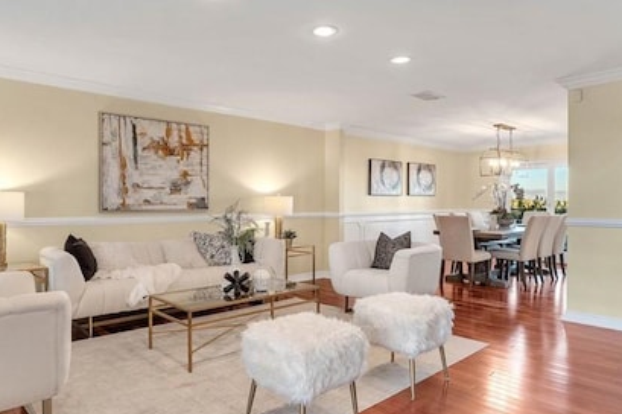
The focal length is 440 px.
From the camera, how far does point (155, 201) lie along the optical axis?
4.92 m

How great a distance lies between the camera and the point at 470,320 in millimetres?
4520

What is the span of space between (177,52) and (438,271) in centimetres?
316

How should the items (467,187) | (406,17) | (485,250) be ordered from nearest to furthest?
(406,17) < (485,250) < (467,187)

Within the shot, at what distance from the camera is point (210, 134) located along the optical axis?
542 cm

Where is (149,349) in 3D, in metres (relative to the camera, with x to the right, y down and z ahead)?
(-1.30, 1.14, 3.49)

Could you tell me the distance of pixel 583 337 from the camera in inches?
160

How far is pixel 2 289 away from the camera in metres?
2.67

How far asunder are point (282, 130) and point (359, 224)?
220 centimetres

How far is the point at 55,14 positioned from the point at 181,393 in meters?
2.56

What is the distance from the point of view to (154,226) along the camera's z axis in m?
4.97

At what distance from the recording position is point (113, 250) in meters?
4.36

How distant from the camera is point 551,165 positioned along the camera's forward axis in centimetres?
875

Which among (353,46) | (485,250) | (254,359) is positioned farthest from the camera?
(485,250)

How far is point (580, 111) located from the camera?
14.9 ft

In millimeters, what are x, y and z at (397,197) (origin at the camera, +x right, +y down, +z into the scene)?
(1599, -190, 8304)

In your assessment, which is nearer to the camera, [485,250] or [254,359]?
[254,359]

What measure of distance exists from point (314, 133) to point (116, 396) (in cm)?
489

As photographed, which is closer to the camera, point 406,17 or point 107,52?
point 406,17

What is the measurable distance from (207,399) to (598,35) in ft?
12.2

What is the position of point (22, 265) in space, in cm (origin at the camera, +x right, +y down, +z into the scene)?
(-260, 52, 383)

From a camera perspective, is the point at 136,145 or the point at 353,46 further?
the point at 136,145

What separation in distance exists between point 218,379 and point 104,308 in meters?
1.56
